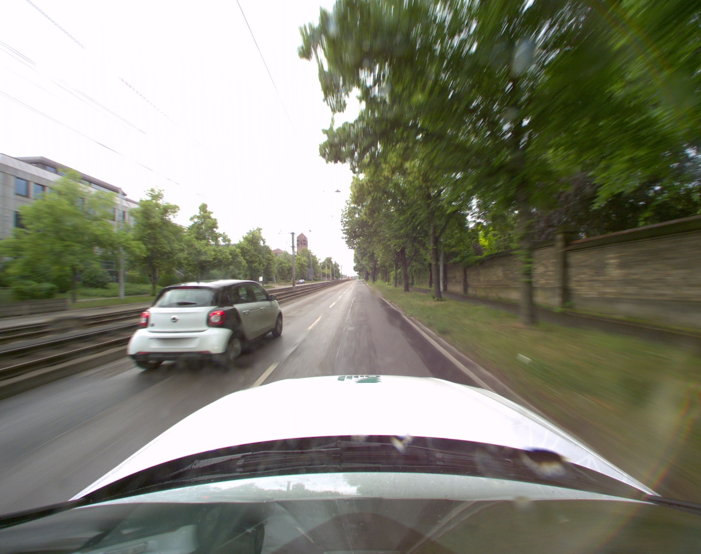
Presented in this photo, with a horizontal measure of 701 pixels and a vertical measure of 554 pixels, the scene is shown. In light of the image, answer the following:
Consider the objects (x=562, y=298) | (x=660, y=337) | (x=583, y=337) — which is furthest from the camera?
(x=562, y=298)

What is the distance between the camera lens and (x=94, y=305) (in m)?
18.6

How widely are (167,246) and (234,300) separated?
85.6 feet

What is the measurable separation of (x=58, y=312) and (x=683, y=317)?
2699 cm

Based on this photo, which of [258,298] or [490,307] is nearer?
[258,298]

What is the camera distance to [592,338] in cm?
485

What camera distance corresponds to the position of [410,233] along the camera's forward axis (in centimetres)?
1500

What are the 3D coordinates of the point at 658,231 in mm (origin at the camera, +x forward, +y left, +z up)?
(6446, -7439, 1057)

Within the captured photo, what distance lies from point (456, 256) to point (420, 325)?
14277 millimetres

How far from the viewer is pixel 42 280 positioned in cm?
2201

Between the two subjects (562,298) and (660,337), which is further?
(562,298)

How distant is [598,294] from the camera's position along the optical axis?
8212 mm

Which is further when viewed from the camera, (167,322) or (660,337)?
(660,337)

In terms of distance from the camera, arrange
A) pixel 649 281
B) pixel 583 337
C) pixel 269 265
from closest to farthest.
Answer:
pixel 583 337 < pixel 649 281 < pixel 269 265

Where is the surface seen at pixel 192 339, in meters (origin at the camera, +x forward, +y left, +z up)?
(3.56, 2.21, -0.86)

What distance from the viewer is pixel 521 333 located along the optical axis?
5828 mm

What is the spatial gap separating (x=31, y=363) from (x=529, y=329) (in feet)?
31.7

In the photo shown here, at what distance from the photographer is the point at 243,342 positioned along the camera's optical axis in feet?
16.3

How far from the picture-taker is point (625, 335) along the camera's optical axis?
504cm

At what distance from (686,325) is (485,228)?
33.0ft

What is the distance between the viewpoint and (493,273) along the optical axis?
573 inches

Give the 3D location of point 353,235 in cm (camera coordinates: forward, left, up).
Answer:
(2142, 20, 323)

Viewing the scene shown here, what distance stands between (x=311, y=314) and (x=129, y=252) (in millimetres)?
19352
